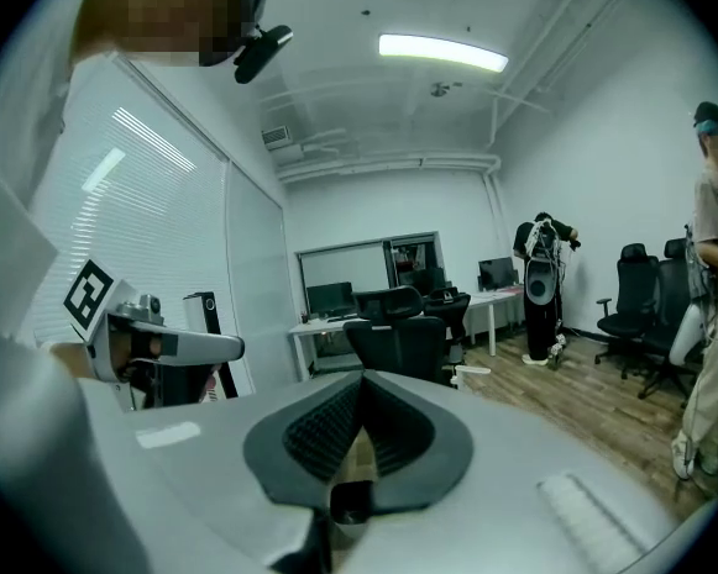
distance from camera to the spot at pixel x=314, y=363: 2.72 metres
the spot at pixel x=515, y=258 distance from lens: 2.55 metres
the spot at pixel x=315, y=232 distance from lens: 2.71 metres
